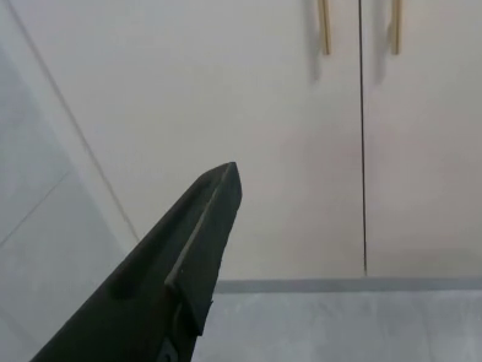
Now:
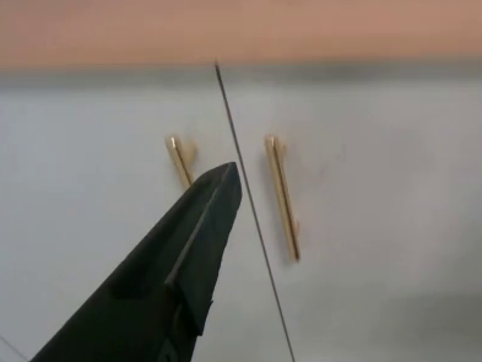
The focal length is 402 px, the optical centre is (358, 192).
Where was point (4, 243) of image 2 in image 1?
[139, 92]
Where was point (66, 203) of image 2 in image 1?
[209, 38]
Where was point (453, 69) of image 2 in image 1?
out of view
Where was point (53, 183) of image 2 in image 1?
[205, 13]
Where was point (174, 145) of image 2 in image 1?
out of view
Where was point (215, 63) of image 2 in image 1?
out of view
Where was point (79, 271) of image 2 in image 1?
[193, 131]
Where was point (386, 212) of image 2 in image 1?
[478, 53]
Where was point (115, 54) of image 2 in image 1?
out of view
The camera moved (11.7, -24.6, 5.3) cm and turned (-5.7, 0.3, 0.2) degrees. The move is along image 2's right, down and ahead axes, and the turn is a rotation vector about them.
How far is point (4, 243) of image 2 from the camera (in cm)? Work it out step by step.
In image 1: (139, 92)
Lens distortion: too large to triangulate
Estimated depth ≈ 46.3 cm
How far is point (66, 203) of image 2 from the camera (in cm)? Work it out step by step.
In image 1: (209, 38)
Lens distortion: small
Corrected for the turn = (209, 38) rotated by (5.7, -0.3, -0.2) degrees = (199, -10)
Shift in y = -10 - 203 = -213 px
Pixels from centre = -10 - 192 = -202 px
Depth = (focal length * move down - pixels from centre * move ahead) / shift = (402 * (-24.6) - (-202) * 5.3) / (-213) = (-9889.2 - (-1070.6)) / (-213) = -8818.6 / (-213) = 41.4 cm
